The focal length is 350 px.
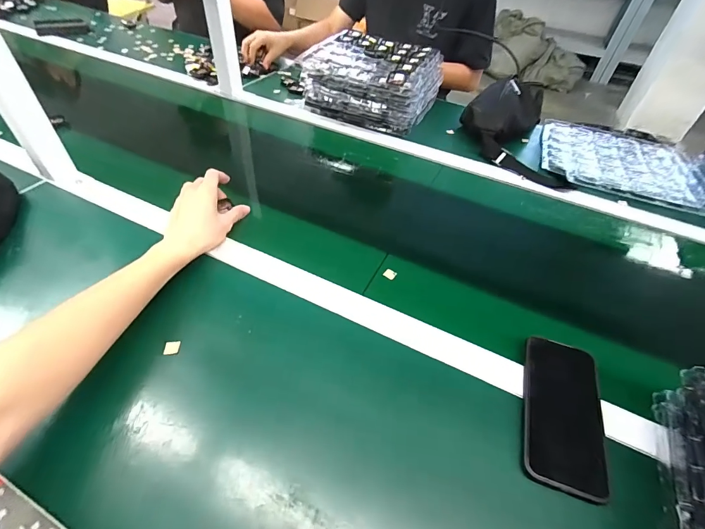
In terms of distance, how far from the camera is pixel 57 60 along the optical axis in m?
1.660

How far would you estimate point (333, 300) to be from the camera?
484mm

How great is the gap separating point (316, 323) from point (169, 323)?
17.5 centimetres

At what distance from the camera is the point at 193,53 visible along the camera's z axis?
3.523 ft

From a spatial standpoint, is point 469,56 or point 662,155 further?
point 469,56

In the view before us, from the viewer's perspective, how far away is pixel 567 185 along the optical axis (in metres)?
0.692

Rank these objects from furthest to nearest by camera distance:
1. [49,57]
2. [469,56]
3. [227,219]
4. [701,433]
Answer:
[49,57] > [469,56] > [227,219] > [701,433]

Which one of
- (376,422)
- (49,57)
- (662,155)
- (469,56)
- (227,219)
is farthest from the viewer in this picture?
(49,57)

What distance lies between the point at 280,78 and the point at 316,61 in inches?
8.64

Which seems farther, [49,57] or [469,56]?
[49,57]

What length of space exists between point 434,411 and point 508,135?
64.6cm

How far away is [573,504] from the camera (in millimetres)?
324

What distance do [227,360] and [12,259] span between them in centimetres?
34.0

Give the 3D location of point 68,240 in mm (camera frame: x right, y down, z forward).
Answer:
(-443, -37, 551)

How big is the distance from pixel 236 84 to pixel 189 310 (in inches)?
26.82

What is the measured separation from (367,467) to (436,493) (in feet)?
0.283

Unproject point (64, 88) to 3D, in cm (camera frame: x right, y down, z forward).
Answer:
(-145.7, -89.3, 179.5)

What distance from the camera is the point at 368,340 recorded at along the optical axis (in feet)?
1.522

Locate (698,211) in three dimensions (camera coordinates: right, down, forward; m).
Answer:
(0.625, -0.097, 0.640)

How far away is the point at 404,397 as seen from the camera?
1.471 feet

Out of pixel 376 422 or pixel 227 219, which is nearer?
pixel 376 422

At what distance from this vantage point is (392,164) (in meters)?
0.877

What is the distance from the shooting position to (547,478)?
1.122 ft
